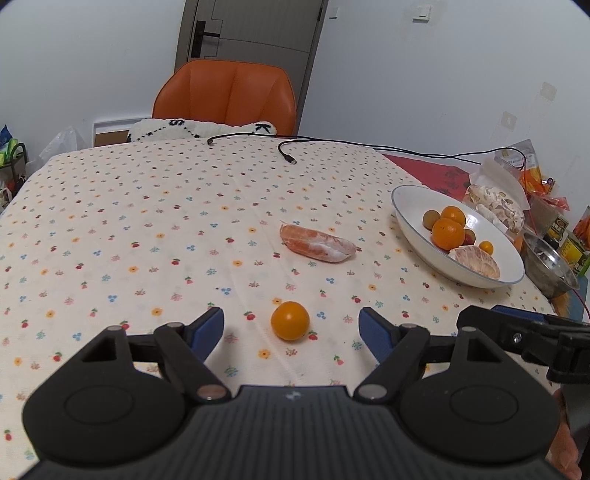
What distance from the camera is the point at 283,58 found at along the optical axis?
4.763 ft

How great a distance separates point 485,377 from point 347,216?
0.287 meters

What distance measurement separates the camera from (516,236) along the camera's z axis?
0.413 meters

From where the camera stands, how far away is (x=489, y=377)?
5.5 centimetres

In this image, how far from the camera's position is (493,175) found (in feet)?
1.359

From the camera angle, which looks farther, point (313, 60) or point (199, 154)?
point (313, 60)

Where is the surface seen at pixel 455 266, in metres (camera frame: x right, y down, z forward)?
(0.155, 0.018, 0.230)

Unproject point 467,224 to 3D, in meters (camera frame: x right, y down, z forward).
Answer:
(0.267, -0.034, 0.362)

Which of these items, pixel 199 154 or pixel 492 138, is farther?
pixel 492 138

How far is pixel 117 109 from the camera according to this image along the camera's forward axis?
1.209 meters

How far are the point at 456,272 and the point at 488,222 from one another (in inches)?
7.35

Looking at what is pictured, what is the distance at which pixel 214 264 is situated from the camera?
22.1 centimetres

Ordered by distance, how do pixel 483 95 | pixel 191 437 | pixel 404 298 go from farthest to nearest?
pixel 483 95, pixel 404 298, pixel 191 437

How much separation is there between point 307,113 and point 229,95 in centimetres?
99.1

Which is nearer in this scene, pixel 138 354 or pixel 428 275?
pixel 138 354

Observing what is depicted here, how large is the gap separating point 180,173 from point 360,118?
3.947ft

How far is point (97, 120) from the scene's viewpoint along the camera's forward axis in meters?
1.172

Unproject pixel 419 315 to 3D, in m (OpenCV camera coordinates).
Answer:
(0.111, 0.060, 0.219)

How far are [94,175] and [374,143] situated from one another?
121.5 cm

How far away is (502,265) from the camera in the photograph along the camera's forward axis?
289 millimetres

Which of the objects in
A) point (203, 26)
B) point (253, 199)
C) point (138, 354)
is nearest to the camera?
point (138, 354)

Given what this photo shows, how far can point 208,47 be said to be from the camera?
1222 millimetres

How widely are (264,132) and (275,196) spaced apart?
1.751ft
